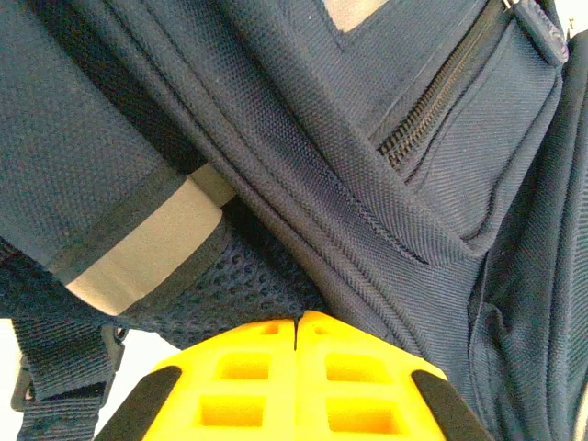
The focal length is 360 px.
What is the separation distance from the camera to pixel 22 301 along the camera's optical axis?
7.9 centimetres

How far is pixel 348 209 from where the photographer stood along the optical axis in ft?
0.279

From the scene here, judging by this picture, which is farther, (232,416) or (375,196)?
(375,196)

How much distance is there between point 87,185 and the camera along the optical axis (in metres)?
0.064

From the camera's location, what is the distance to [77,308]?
0.274 feet

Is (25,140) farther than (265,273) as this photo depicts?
No

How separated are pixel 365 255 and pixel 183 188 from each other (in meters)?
0.045

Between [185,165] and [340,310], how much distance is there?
0.050 metres

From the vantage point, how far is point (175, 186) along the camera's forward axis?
71mm

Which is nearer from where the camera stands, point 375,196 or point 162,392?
point 162,392

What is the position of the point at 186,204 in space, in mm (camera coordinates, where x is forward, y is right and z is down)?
(72, -21, -3)

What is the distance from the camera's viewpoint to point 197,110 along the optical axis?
2.68 inches

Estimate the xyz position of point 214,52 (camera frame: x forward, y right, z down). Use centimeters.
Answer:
(6.8, -1.5, -3.2)

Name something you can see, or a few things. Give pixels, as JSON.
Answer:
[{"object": "dark mesh", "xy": [248, 285]}]

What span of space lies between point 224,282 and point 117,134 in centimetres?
3.6

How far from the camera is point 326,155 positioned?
3.10 inches

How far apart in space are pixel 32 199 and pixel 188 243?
0.028 metres

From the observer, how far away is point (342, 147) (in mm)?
77
